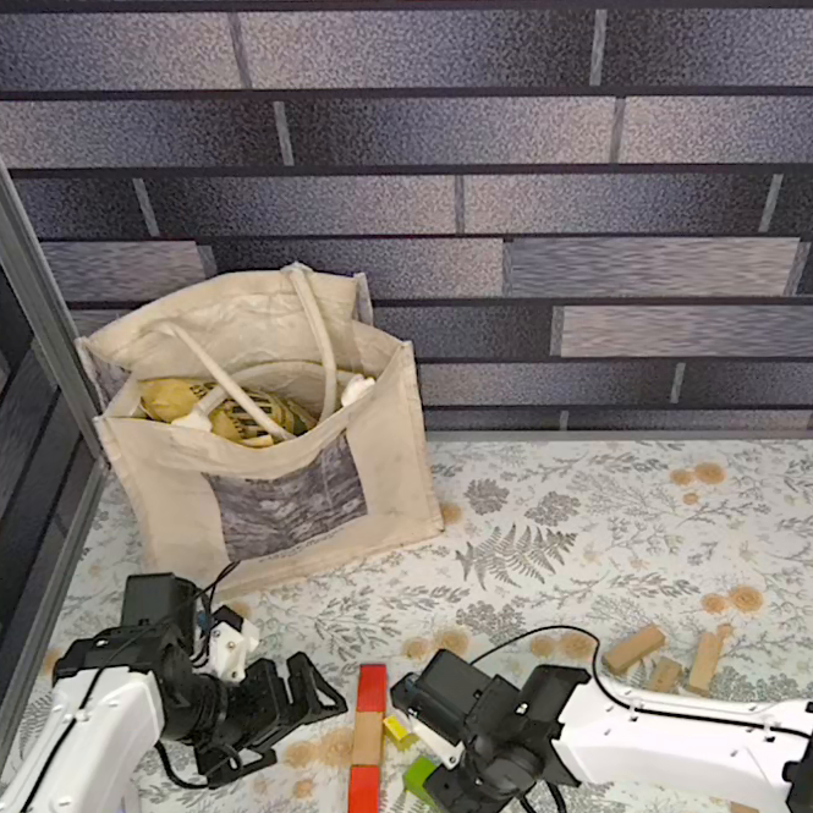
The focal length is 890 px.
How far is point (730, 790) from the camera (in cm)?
54.8
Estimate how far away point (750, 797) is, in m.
0.54
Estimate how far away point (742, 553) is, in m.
1.11
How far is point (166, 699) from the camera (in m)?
0.64
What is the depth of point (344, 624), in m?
1.05
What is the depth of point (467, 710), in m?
0.69
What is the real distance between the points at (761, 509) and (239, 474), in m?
0.67
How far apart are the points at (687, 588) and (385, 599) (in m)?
0.37
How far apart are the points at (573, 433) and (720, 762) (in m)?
0.79
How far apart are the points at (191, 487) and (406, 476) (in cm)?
25.1
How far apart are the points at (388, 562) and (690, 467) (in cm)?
43.0
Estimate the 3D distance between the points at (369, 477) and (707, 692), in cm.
44.4
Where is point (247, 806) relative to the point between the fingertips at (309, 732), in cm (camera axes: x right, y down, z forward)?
-7.4, 8.7, 5.0
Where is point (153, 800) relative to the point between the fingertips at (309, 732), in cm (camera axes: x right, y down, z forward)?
-17.0, 8.1, 5.0
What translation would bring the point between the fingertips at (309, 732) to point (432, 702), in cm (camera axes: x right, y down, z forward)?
12.7, -6.0, -14.6
